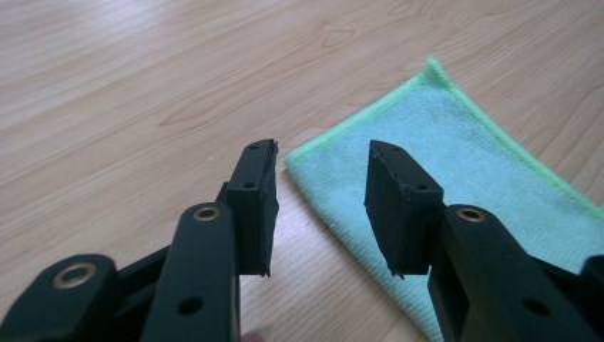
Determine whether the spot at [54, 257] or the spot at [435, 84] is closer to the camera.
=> The spot at [54, 257]
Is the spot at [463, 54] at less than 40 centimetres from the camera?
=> Yep
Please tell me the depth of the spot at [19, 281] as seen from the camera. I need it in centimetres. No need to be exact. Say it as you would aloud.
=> Thirteen centimetres
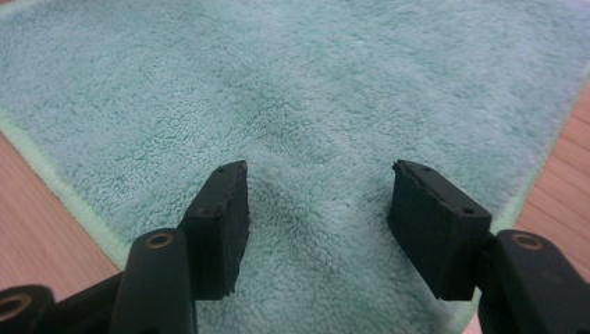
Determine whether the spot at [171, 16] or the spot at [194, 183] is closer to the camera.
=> The spot at [194, 183]
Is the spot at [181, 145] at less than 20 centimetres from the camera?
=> Yep
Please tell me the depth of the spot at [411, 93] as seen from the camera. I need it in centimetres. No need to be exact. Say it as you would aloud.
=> Twelve centimetres
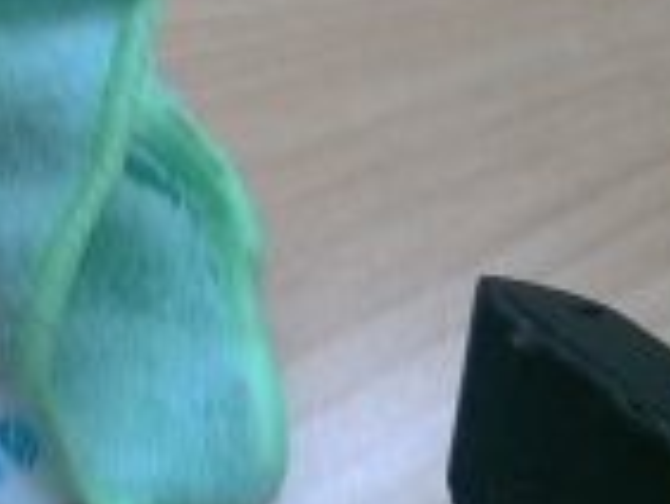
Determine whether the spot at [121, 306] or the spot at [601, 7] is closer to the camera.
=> The spot at [121, 306]
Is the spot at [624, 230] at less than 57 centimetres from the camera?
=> Yep
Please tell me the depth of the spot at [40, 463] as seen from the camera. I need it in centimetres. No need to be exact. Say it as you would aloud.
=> Fourteen centimetres
